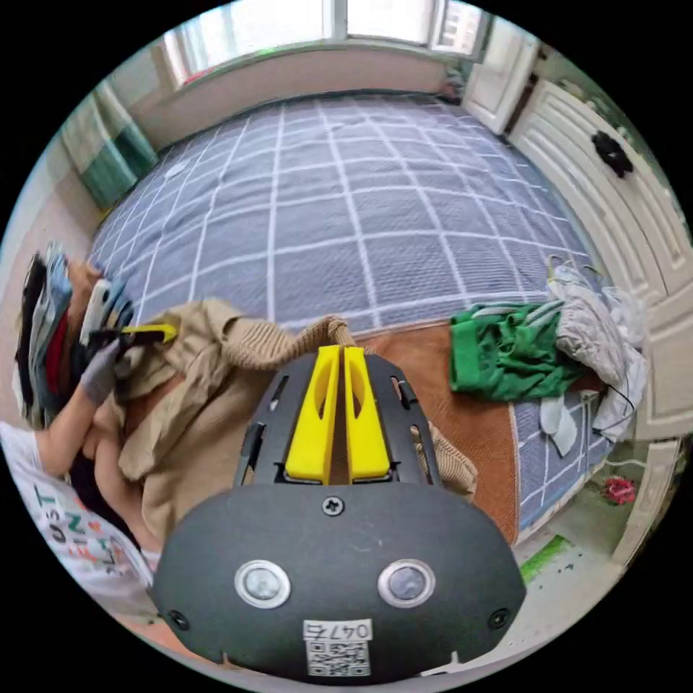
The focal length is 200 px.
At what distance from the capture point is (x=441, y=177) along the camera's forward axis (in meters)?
0.411

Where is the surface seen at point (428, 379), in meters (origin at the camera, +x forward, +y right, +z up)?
(0.324, 0.134, -0.048)

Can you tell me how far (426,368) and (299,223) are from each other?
38.9cm

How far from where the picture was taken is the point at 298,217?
1.251 feet

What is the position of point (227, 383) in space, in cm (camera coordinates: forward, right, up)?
(30.7, -20.7, -5.6)

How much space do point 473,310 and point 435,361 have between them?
4.56 inches

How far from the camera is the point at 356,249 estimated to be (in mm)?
367

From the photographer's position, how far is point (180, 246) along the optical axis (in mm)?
364

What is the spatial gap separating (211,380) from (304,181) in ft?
1.660

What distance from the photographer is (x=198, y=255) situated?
0.359 meters

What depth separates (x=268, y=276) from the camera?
356mm

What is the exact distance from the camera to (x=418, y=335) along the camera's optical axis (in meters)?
0.336

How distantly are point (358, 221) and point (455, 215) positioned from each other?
9.54 inches

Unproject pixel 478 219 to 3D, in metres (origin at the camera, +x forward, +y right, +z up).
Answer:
(0.387, 0.327, 0.330)

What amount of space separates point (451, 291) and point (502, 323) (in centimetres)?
11.2

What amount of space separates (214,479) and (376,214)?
24.31 inches

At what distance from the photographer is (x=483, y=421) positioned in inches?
12.08

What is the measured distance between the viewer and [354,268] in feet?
1.180
